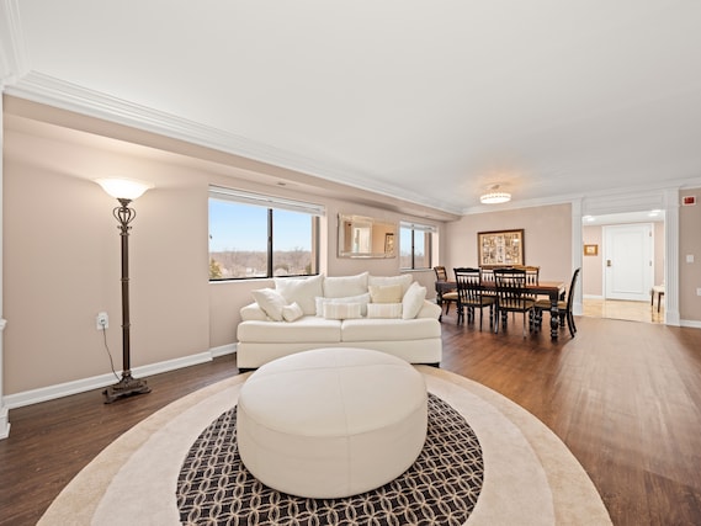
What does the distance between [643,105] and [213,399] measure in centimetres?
430

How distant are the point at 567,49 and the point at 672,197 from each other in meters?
5.04

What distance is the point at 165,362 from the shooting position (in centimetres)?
314

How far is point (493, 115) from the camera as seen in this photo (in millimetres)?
2610

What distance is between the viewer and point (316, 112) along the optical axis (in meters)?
2.65

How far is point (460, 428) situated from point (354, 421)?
94 cm

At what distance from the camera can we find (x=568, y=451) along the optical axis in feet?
5.51

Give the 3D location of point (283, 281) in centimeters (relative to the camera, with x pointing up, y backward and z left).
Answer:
(-23, -378, 82)

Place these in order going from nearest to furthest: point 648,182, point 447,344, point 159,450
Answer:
point 159,450 → point 447,344 → point 648,182

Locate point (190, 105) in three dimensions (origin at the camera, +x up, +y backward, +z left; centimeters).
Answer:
(132, -256, 133)

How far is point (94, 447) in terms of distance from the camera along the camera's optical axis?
1895 mm

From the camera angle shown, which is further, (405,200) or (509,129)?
(405,200)

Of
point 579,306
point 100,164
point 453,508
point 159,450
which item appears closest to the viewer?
point 453,508

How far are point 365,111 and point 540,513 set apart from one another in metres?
2.87

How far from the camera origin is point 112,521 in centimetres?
133

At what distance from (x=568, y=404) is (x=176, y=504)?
103 inches

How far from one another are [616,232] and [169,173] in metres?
10.0

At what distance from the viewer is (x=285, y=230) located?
444cm

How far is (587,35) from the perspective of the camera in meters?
1.65

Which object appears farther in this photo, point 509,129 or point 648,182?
point 648,182

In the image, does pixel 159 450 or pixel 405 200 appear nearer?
pixel 159 450

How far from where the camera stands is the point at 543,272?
616 cm

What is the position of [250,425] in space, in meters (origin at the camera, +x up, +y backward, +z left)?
(-0.82, -1.53, 0.50)
